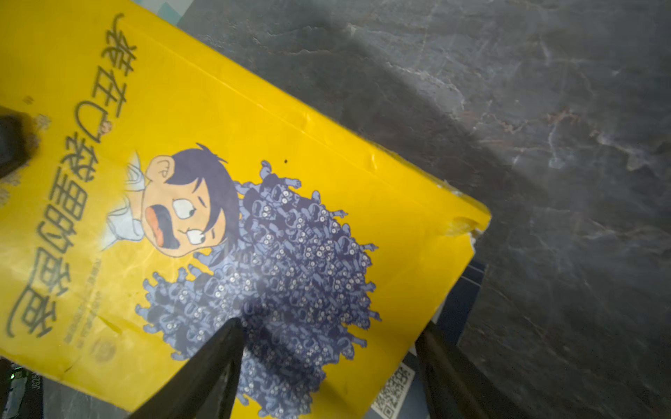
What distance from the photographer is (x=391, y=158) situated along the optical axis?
0.081 metres

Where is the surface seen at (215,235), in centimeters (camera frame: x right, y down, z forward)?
(-4.3, 1.2, 8.9)

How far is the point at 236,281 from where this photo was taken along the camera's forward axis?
0.088m

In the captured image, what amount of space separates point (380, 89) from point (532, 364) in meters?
0.154

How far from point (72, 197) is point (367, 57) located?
17.6cm

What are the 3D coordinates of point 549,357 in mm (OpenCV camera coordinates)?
(89, 58, 95)

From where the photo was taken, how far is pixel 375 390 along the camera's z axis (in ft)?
0.277

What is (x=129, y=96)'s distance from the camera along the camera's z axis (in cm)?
8.8

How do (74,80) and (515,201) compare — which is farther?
(515,201)

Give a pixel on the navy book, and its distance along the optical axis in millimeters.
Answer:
(454, 308), 105 millimeters

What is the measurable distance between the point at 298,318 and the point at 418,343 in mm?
46

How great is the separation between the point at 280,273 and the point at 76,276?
83 millimetres

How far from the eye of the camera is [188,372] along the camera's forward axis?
72 mm

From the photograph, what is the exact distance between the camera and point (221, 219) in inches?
3.48

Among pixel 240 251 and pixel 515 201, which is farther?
pixel 515 201

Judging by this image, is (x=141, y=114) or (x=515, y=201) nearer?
(x=141, y=114)

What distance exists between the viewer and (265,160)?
86mm

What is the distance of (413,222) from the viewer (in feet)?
0.264
